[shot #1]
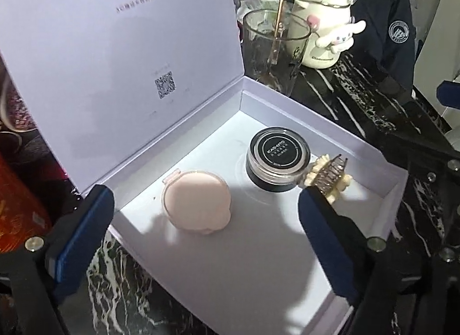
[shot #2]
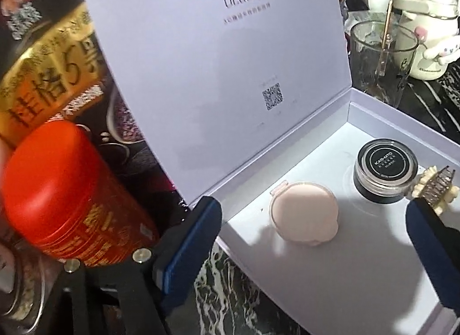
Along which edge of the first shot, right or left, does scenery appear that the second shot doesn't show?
right
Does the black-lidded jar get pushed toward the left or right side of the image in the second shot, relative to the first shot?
right
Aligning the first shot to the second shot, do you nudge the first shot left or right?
right
